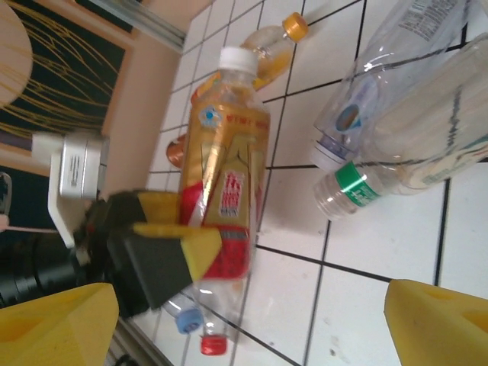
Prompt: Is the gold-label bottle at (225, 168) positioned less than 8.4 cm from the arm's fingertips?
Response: No.

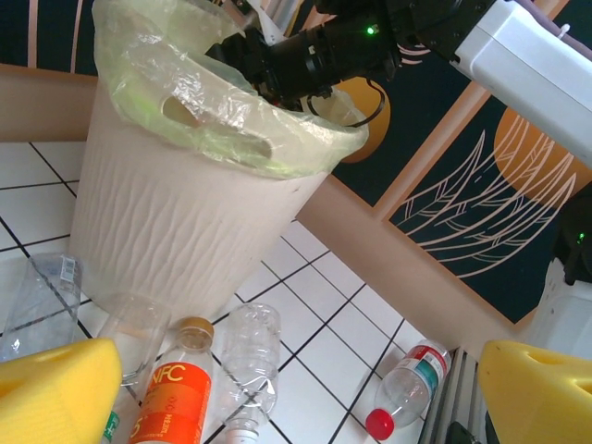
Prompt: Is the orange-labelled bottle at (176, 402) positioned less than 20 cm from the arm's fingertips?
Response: No.

